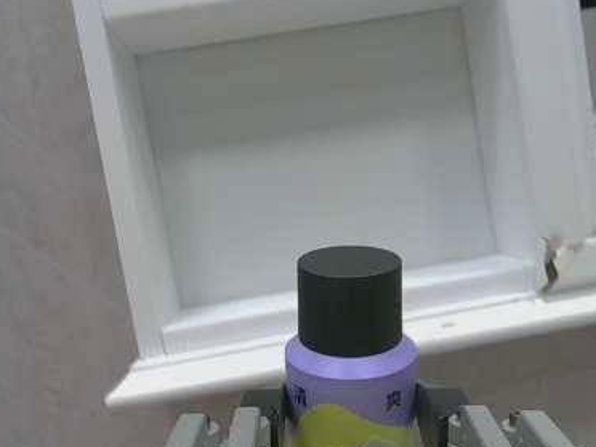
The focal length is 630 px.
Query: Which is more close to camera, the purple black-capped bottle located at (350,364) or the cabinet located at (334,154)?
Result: the purple black-capped bottle
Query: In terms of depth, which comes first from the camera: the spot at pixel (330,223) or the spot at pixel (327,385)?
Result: the spot at pixel (327,385)
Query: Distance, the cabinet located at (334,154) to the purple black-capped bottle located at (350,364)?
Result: 34.8 cm
